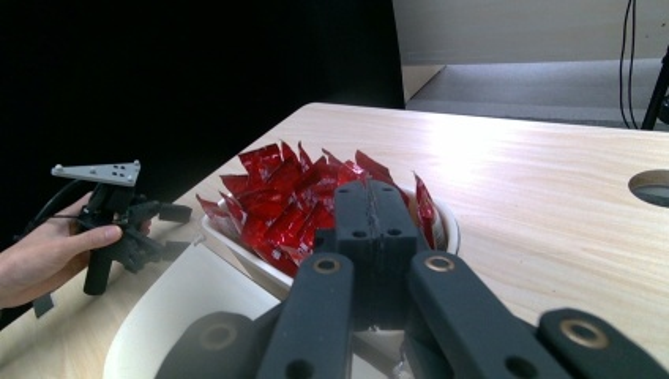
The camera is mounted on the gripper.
- Checking: how far is the surface at column 60, row 267 from my camera right now in metres?
= 0.356
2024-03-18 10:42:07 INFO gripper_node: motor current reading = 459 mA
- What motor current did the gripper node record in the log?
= 459 mA
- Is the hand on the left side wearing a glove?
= No, the hand is bare.
- Depth to the red sachets at column 284, row 196, please. [metres]
= 0.192
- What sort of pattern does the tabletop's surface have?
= Light wood grain
- At what distance from the camera does the surface at column 477, row 185 appear in metres?
= 0.365
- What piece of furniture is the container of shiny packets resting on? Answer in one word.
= Table
